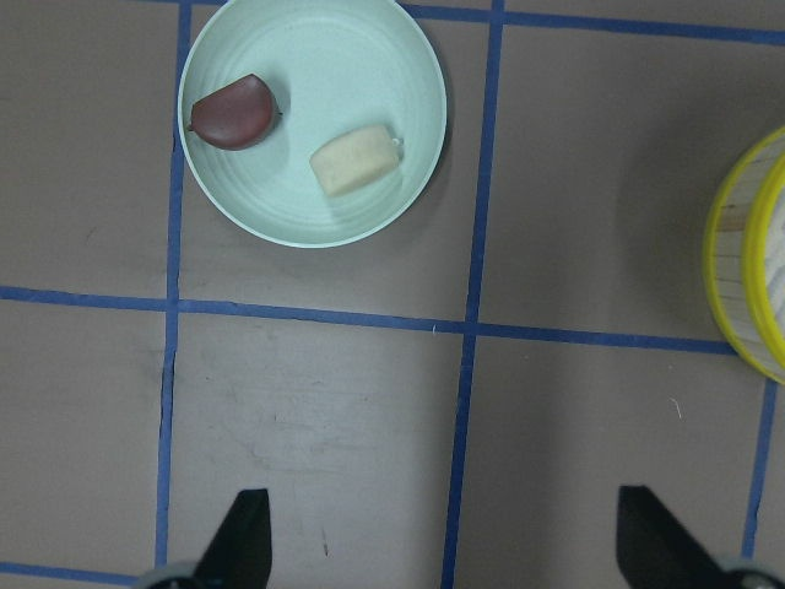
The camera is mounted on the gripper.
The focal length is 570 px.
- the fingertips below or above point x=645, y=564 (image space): Above.
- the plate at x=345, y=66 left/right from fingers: Left 5.1 cm.
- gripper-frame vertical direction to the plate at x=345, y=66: Up.
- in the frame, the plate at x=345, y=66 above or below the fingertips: Above.
